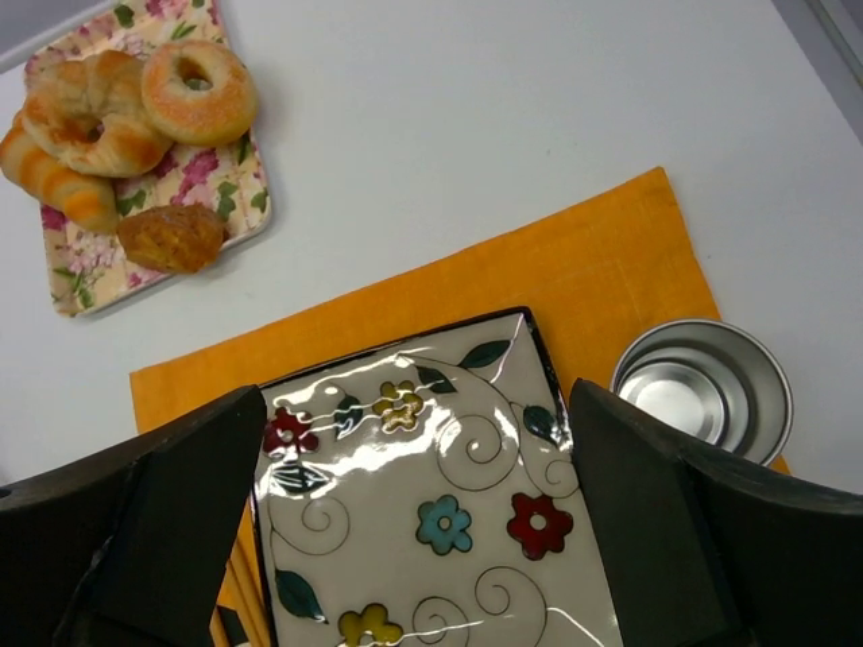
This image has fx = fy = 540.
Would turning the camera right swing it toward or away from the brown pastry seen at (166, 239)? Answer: away from
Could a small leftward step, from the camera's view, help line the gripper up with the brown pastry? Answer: yes
